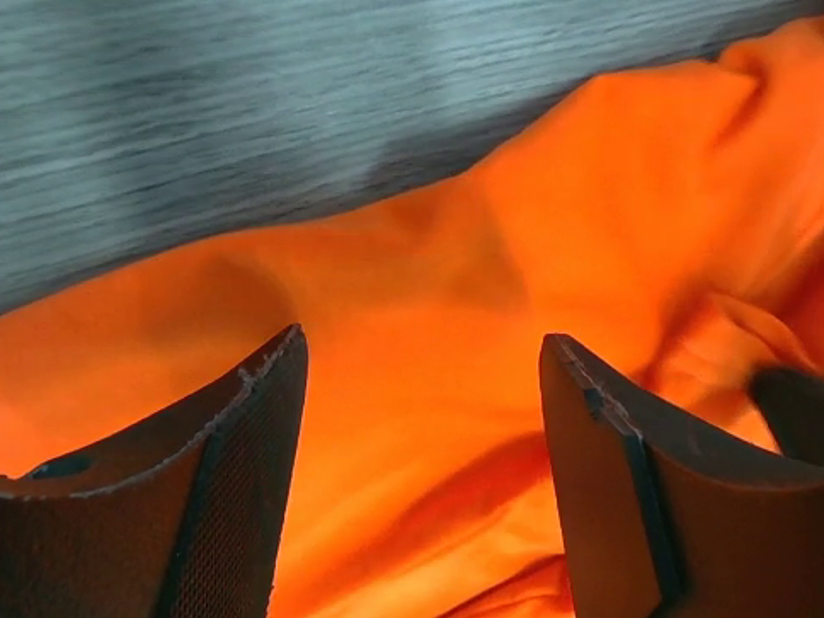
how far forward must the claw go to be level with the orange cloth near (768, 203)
0.053 meters
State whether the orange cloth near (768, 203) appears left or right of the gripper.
right
